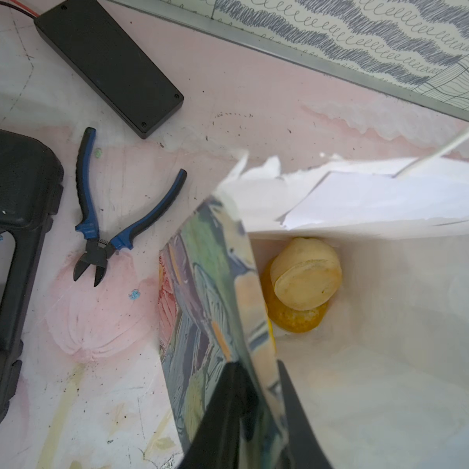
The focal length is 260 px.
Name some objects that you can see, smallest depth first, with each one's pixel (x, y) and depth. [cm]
- blue handled cutting pliers: [97, 252]; 26.2 cm
- beige round object: [307, 272]; 26.2 cm
- black rectangular battery pack: [82, 32]; 27.8 cm
- yellow round object: [291, 320]; 29.0 cm

